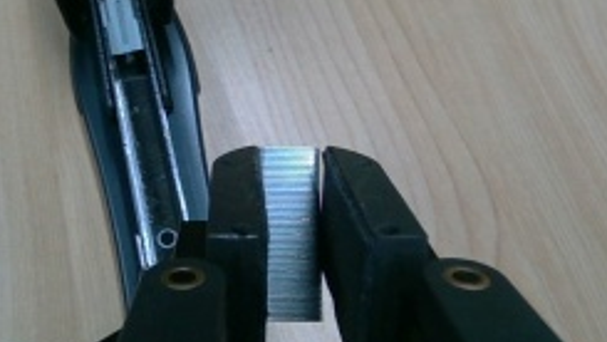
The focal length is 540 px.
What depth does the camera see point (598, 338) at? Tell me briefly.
Approximately 22.3 centimetres.

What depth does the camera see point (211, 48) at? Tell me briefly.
Approximately 25.1 centimetres.

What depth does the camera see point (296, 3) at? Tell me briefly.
Approximately 26.8 centimetres.

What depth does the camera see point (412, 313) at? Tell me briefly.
Approximately 7.7 centimetres.

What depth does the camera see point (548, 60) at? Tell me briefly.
Approximately 27.3 centimetres.

